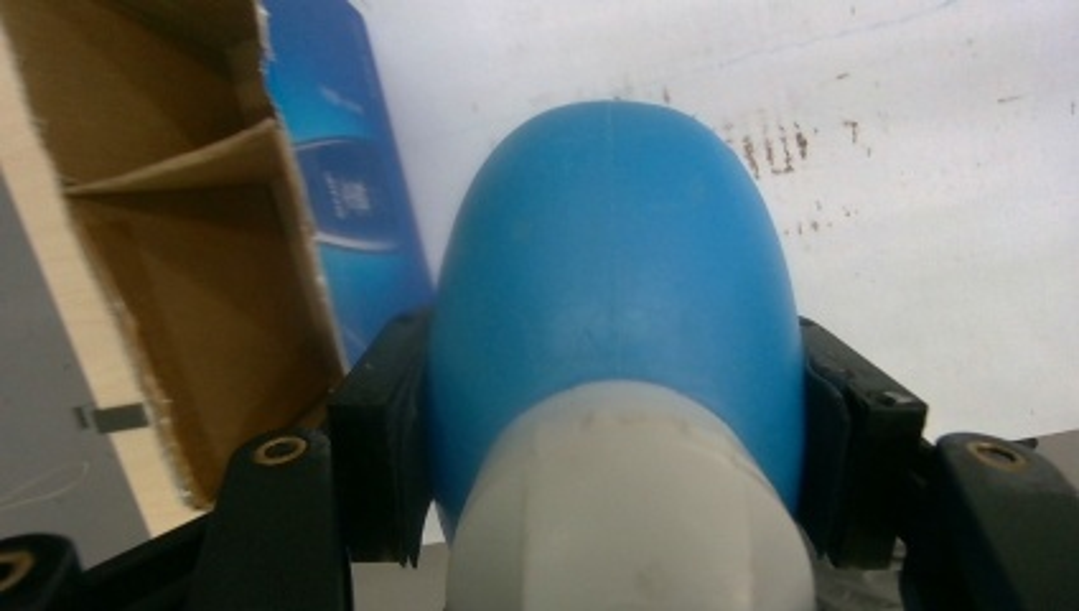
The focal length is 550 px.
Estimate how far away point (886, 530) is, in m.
0.077
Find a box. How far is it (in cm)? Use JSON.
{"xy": [174, 169], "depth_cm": 22.6}
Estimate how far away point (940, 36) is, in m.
0.345
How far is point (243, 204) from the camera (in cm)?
34.3
